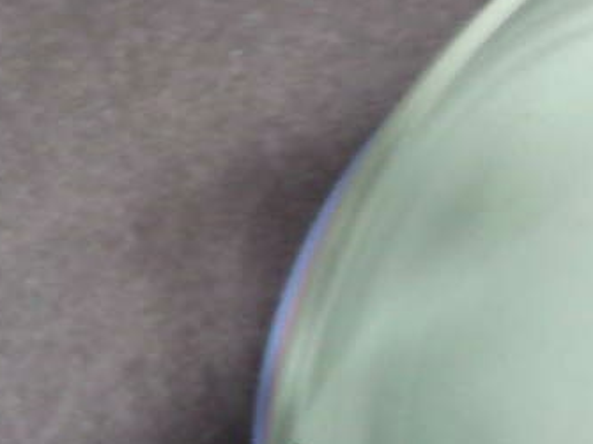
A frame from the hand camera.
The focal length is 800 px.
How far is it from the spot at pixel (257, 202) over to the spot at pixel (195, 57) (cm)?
3.3 centimeters.
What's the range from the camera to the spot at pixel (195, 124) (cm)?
16.9 centimeters.
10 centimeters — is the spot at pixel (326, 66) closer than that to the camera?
No.
